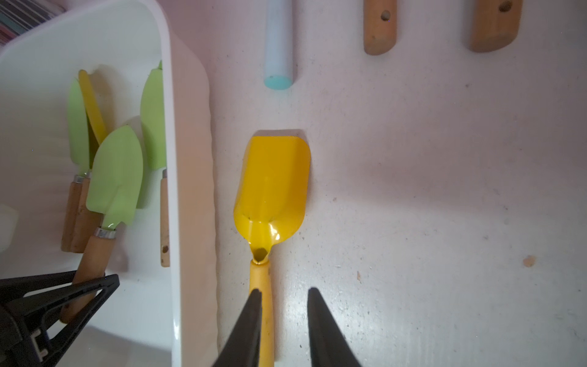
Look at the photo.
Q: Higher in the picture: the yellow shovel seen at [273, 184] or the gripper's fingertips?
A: In the picture, the yellow shovel seen at [273, 184] appears higher than the gripper's fingertips.
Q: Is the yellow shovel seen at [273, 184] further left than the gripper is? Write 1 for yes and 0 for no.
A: 1
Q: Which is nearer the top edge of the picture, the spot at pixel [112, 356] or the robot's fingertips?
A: The robot's fingertips are closer to the top edge than the spot at pixel [112, 356].
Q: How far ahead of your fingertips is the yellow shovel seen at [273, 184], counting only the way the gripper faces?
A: The yellow shovel seen at [273, 184]: 9.1 cm.
